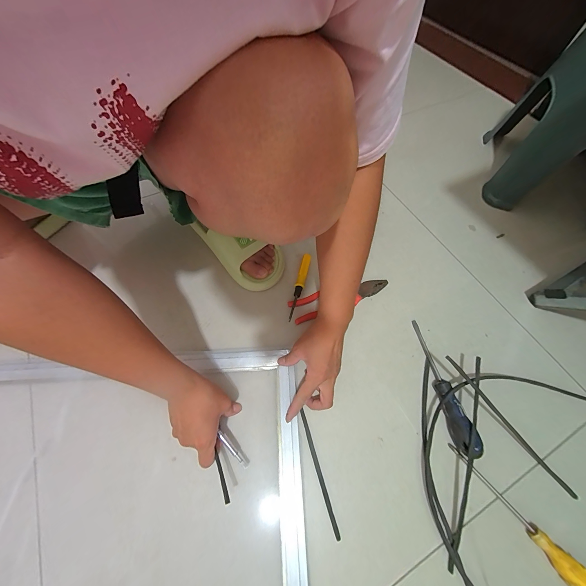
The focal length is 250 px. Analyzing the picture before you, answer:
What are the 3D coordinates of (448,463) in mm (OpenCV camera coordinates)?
(225, 248, 362)

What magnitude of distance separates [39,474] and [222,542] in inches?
10.93

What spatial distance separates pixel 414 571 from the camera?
314 millimetres

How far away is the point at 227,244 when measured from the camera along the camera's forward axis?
460mm

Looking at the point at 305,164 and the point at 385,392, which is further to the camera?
the point at 385,392

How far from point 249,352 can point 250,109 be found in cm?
36.3

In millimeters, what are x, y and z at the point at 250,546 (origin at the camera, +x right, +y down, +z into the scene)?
(-54, 325, 319)

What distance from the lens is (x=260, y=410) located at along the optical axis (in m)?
0.39

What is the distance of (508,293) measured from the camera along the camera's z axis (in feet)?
1.61

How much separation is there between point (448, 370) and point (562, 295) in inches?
9.01

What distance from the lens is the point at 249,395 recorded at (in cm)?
40.1

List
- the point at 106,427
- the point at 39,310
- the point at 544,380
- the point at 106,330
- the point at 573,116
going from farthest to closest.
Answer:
the point at 573,116
the point at 544,380
the point at 106,427
the point at 106,330
the point at 39,310

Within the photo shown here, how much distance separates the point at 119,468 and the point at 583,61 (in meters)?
1.05

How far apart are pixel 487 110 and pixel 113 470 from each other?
4.262ft

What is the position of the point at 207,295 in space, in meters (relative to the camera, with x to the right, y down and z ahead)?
(-0.165, 0.004, 0.482)

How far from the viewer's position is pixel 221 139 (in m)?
0.14

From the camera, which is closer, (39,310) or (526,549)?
(39,310)

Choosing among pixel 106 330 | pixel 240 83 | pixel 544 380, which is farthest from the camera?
pixel 544 380

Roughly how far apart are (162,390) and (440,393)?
0.40 metres

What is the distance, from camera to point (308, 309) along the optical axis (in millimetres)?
465

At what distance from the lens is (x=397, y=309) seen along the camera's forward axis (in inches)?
18.58

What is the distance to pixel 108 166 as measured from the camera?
18.5 cm

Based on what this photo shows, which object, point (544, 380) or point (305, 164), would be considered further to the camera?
point (544, 380)
